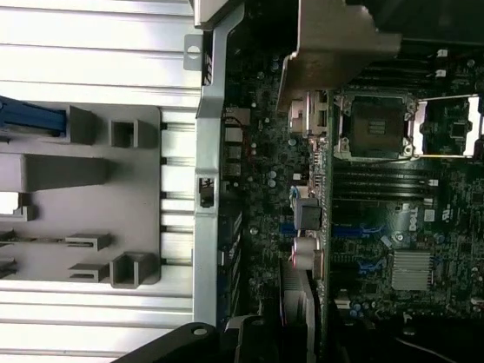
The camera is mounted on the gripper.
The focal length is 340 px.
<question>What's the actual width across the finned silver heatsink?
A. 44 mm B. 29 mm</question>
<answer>A</answer>
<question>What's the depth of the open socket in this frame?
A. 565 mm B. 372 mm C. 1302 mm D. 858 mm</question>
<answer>B</answer>
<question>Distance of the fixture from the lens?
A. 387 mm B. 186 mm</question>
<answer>A</answer>
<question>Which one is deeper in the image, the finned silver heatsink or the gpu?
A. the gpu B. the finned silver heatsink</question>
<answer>B</answer>
